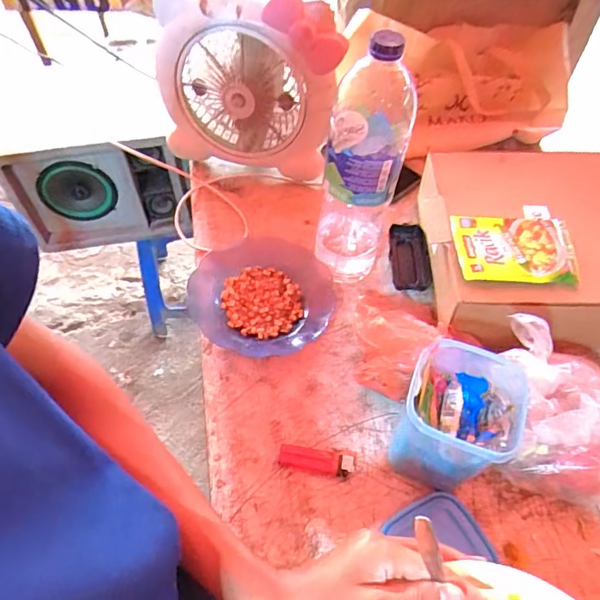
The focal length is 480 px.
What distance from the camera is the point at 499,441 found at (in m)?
0.41

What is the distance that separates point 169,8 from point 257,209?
0.30 m

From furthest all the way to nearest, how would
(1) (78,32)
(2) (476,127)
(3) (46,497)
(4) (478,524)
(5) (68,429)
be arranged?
(1) (78,32), (2) (476,127), (4) (478,524), (5) (68,429), (3) (46,497)

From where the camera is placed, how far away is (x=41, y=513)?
22.5 cm

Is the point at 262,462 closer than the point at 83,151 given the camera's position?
Yes

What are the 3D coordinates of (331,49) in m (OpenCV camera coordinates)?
(0.039, -0.315, 0.607)

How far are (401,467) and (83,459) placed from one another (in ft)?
1.19

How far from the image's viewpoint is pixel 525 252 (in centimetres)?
56.8

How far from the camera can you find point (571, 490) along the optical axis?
0.52 metres

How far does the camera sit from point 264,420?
0.56 m

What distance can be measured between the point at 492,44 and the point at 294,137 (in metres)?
0.42

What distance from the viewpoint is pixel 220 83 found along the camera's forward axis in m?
0.67

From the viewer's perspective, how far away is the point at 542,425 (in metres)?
0.45

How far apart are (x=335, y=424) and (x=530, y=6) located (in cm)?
83.6

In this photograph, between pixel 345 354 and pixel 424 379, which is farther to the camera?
pixel 345 354

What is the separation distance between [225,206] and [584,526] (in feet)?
2.00

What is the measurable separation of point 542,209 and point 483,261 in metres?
0.14

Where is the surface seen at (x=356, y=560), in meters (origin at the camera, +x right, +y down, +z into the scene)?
(0.038, 0.175, 0.324)

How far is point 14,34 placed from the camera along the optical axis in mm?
2209

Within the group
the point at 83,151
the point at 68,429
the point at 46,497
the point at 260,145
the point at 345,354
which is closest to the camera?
the point at 46,497

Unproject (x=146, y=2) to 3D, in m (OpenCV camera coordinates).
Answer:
(-0.510, -0.989, 1.601)

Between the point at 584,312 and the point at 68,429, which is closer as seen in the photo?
the point at 68,429

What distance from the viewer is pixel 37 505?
0.740 feet
